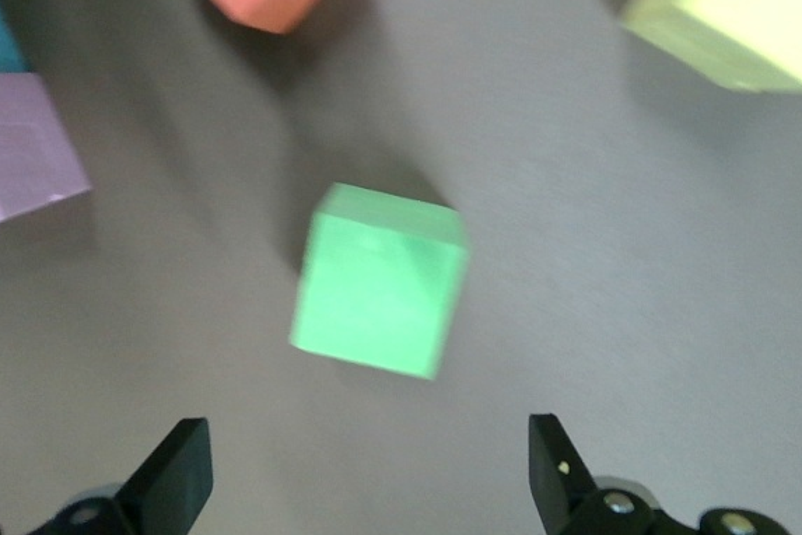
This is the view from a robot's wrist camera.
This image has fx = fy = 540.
- Sorting the purple-pink block located at (10,153) and the green block located at (380,280) by pixel row counted from the top, smallest first, which ends up first in the list: the purple-pink block located at (10,153) or the green block located at (380,280)?
= the purple-pink block
- Taking horizontal pixel position as a number rising toward the right, does the green block located at (380,280) score higher than the purple-pink block located at (10,153)?
= yes
- After rotating the image a quarter turn to the left, would the green block located at (380,280) sit below or above the purple-pink block located at (10,153)?
= above
